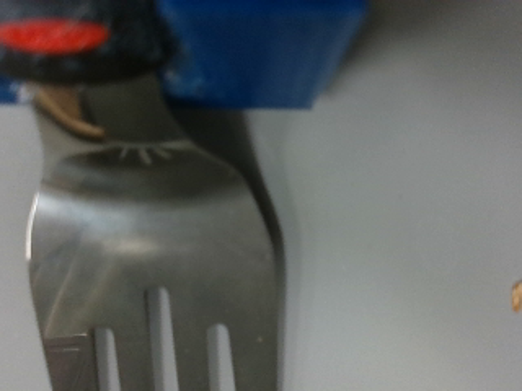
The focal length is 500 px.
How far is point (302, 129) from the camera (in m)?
0.08
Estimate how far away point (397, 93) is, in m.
0.08
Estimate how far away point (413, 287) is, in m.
0.09
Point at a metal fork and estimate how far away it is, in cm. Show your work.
Pixel: (139, 212)
Endpoints: (30, 233), (266, 233)
Apparent span = 266 - 30 = 236 px
True span ≈ 3.7 cm
Depth = focal length × true span / apparent span = 500 × 3.7 / 236 = 7.8 cm
